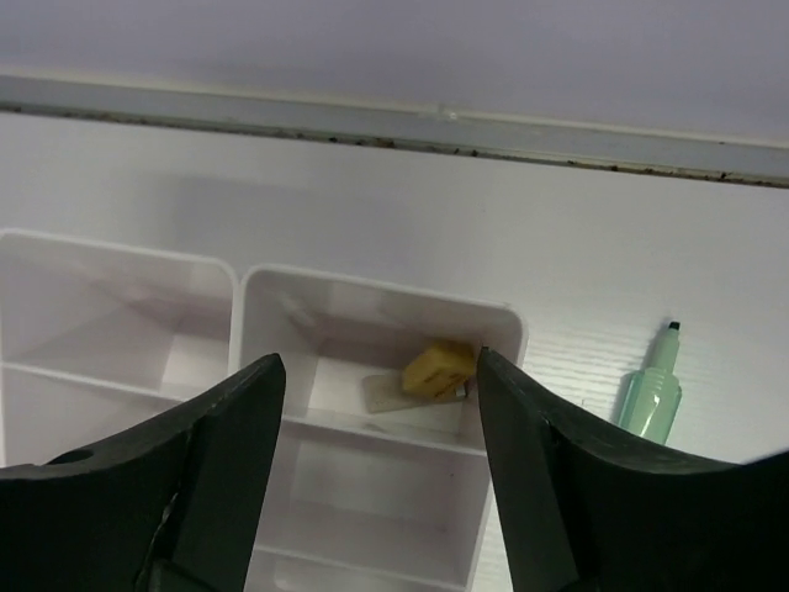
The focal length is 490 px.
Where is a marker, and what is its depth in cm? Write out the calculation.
Position in the image: (654, 397)
Opposite edges: (638, 372), (680, 386)
Size in the image = √((680 − 638)² + (386 − 372)²) = 44 px
Actual size ≈ 2.3 cm
Distance from the camera = focal length × actual size ÷ size in the image = 490 × 2.3 ÷ 44 = 25.6 cm
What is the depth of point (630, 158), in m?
0.321
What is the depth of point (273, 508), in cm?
25.2
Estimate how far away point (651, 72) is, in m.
0.276
